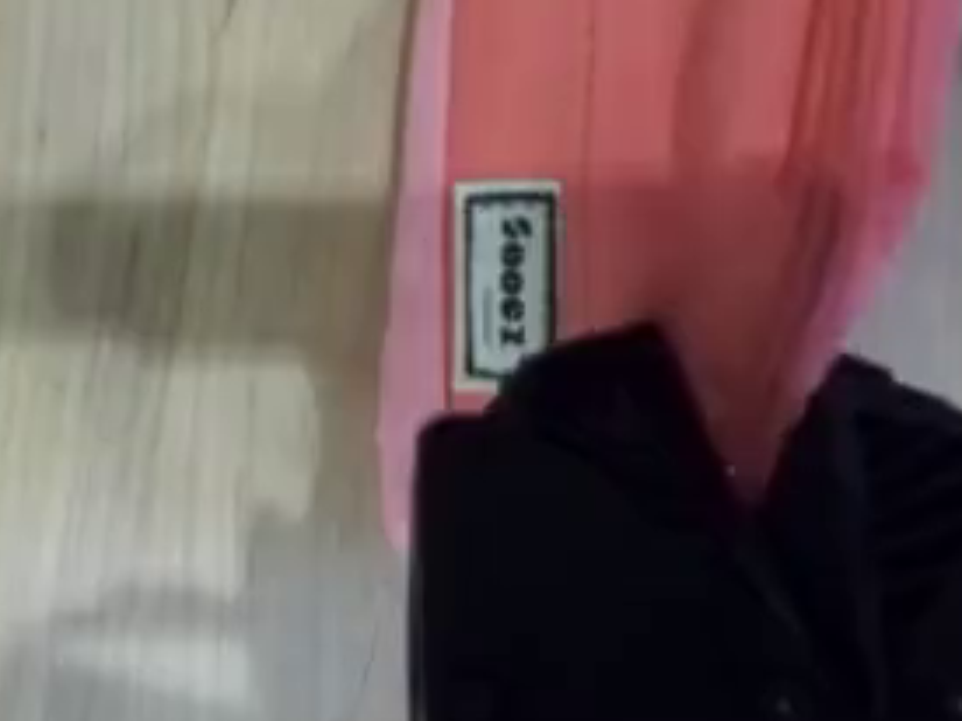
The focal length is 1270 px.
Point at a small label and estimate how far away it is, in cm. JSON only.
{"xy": [505, 208], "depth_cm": 22.3}
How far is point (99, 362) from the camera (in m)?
0.259
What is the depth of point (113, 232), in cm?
26.1
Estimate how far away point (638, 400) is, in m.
0.174
